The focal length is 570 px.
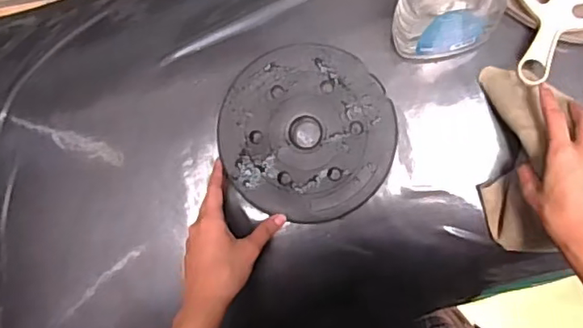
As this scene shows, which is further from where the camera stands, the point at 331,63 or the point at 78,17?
the point at 78,17

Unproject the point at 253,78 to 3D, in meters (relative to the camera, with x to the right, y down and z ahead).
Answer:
(-0.037, -0.084, 0.566)

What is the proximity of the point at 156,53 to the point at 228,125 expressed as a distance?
12.9 cm

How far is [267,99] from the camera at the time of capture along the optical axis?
564 mm

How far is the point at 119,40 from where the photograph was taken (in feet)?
2.04

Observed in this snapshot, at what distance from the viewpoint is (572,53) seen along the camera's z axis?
1.831 ft

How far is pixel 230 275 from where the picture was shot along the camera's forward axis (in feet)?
1.63

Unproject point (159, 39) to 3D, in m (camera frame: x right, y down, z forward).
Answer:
(-0.143, -0.135, 0.623)

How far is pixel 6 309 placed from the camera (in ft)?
2.08

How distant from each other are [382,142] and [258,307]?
0.21 metres

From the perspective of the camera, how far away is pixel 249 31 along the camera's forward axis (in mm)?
612

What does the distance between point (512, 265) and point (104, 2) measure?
1.777 feet

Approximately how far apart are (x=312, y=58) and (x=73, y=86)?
10.30 inches

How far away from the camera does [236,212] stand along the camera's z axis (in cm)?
58.6

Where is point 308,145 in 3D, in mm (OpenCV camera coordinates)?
(16, -19, 563)

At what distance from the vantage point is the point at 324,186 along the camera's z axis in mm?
557

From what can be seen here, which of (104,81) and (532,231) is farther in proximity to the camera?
(104,81)

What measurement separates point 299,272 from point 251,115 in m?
0.17

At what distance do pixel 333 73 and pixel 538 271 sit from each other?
0.31 metres

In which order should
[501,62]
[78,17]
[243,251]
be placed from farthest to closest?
[78,17] → [501,62] → [243,251]

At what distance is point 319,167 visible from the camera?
21.99 inches

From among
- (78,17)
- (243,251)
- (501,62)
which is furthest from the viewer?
(78,17)
